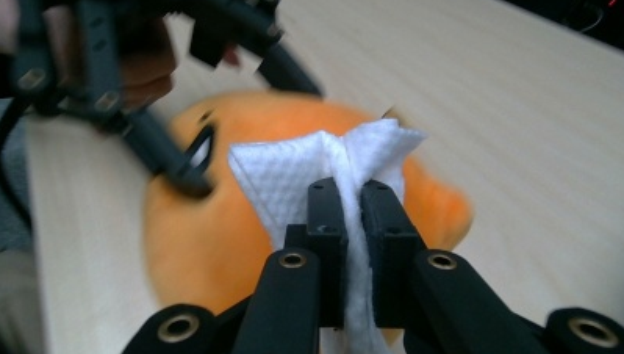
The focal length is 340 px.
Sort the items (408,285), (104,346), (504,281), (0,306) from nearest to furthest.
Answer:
(408,285) < (104,346) < (504,281) < (0,306)

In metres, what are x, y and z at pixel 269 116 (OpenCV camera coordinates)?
(-0.018, -0.025, 0.141)

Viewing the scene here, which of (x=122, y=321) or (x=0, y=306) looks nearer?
(x=122, y=321)

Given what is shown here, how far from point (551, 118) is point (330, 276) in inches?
12.83

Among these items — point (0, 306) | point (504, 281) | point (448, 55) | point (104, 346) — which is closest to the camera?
point (104, 346)

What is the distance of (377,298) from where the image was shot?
76 millimetres

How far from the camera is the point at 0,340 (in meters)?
0.256

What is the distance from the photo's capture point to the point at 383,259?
74mm

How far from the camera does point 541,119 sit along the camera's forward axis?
30.5cm

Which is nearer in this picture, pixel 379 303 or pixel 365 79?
pixel 379 303

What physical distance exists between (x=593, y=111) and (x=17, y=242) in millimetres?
1318

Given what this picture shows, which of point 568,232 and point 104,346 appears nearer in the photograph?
point 104,346

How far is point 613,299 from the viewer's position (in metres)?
0.192

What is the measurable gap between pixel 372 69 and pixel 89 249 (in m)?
0.290

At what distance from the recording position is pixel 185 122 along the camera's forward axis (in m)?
0.144

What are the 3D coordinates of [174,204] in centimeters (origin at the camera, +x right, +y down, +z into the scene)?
(-5.0, 1.0, 12.3)

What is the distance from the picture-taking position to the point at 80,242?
0.203 metres

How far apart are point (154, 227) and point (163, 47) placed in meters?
0.109

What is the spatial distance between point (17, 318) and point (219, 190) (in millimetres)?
271

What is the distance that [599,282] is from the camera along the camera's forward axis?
0.198 meters

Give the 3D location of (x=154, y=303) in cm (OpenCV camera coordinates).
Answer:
(-8.5, 6.8, 18.0)

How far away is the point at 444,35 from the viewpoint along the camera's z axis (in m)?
0.413
